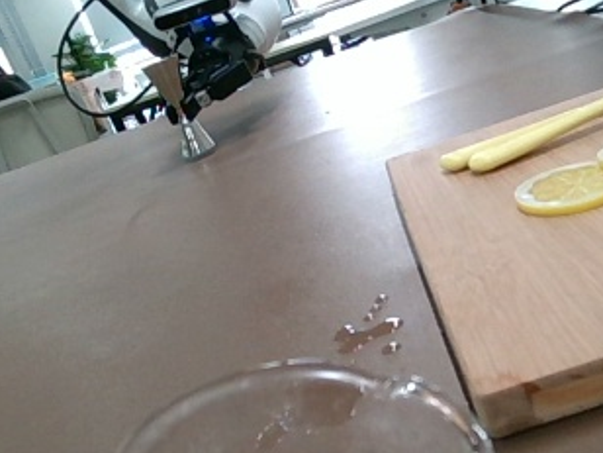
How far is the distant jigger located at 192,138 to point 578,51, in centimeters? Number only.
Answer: 47.1
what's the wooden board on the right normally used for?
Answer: it's normally used as a surface for cutting and preparing food.
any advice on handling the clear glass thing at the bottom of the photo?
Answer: hold it gently but securely and don't knock it, since glass can crack or break.
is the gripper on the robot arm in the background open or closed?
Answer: it looks closed around the hourglass-shaped metal cup, though the fingers are hard to make out.
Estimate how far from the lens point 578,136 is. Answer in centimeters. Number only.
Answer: 42.8
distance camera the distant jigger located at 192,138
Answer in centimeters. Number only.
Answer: 96.5
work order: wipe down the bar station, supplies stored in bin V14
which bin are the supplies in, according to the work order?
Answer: the supplies are in bin V14.
